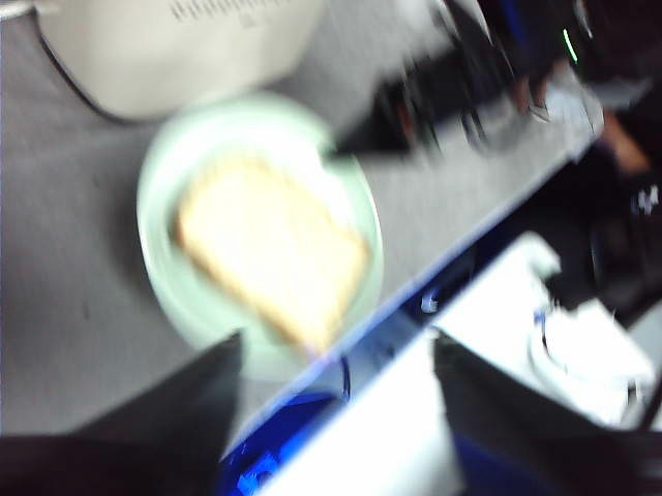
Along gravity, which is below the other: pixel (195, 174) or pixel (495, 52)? Pixel (195, 174)
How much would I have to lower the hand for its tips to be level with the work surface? About 28.1 centimetres
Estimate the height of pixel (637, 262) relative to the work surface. About 12.0 centimetres
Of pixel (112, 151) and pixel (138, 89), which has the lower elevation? Pixel (112, 151)
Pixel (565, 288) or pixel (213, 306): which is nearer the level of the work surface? Pixel (565, 288)
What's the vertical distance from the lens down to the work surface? About 40.0 centimetres
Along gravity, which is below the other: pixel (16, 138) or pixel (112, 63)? Pixel (16, 138)
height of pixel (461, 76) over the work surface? About 21.2 centimetres
